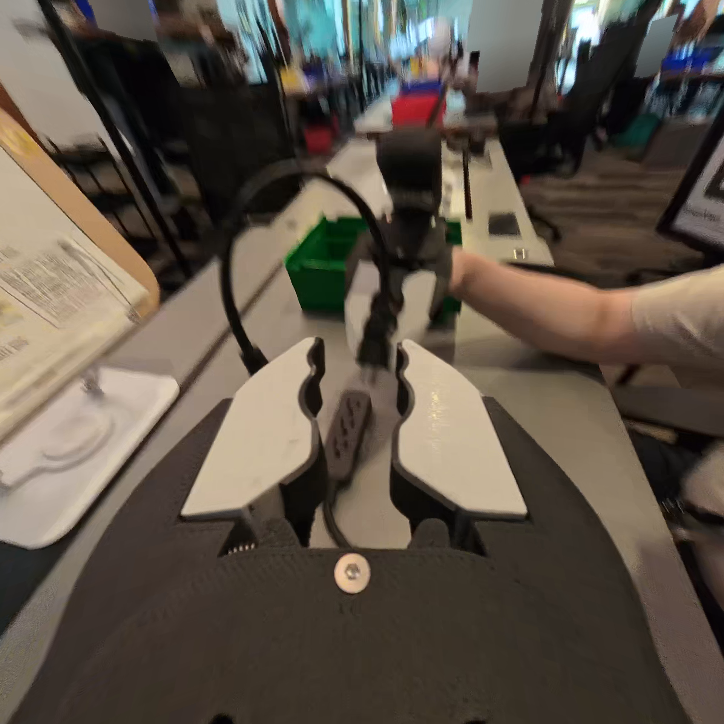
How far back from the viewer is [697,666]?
232mm

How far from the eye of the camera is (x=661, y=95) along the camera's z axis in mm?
3370

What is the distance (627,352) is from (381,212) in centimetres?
74.6

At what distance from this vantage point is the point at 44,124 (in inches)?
123.95

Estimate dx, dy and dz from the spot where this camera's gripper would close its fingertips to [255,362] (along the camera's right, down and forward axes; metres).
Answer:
(-0.080, 0.009, 0.086)

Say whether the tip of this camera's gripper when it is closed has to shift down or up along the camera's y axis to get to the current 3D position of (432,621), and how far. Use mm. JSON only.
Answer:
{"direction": "down", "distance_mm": 47}

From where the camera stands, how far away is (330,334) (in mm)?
517

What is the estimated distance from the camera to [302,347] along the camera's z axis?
0.390 ft

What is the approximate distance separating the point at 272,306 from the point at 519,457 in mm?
562

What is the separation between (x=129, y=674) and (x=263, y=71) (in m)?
4.532

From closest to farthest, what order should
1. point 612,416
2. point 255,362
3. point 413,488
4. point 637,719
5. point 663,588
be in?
point 637,719, point 413,488, point 255,362, point 663,588, point 612,416

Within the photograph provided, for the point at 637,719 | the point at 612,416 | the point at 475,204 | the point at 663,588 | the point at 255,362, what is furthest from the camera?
the point at 475,204

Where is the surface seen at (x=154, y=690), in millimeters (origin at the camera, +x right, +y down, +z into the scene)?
(-27, 42, 39)

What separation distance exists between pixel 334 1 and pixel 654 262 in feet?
20.146

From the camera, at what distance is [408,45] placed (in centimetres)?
420.0

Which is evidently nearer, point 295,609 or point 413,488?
point 295,609

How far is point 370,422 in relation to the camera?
0.393 metres

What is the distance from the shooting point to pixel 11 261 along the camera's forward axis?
27.1 centimetres

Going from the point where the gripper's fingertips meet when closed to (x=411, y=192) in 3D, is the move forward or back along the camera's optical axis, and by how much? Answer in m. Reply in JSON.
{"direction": "forward", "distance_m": 0.106}

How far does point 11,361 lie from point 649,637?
15.96 inches

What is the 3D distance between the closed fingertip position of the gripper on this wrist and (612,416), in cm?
40.4

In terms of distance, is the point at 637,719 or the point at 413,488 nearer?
the point at 637,719

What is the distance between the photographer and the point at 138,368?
1.571 ft

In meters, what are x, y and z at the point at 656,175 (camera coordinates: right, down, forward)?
(2.939, -1.864, 3.030)

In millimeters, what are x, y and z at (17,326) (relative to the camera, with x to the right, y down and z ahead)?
(-302, -31, 267)

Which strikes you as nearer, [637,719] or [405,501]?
[637,719]

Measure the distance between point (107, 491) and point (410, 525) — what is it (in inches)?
13.34
